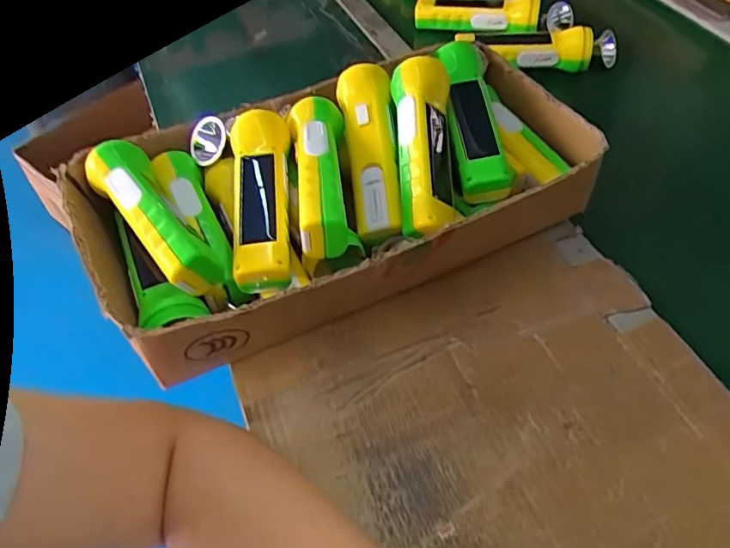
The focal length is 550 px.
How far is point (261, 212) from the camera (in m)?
0.427
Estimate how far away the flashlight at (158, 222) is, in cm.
44.0
